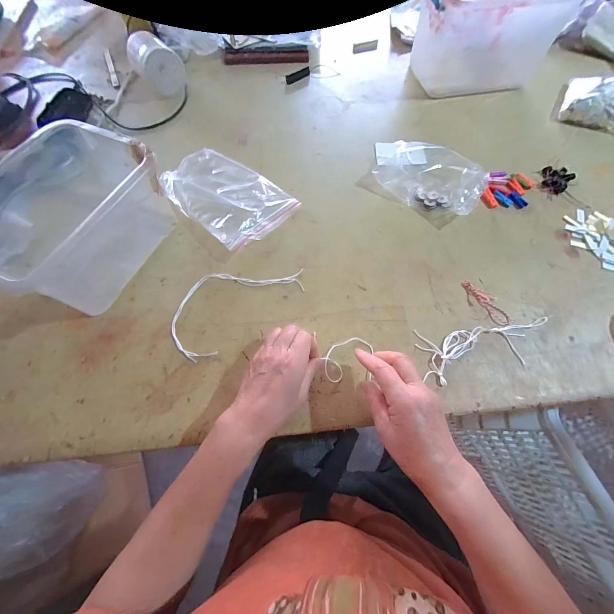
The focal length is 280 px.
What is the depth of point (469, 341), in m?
0.366
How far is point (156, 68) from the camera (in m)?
0.561
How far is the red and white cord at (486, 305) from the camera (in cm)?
39.7
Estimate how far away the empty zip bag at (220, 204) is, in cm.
46.8
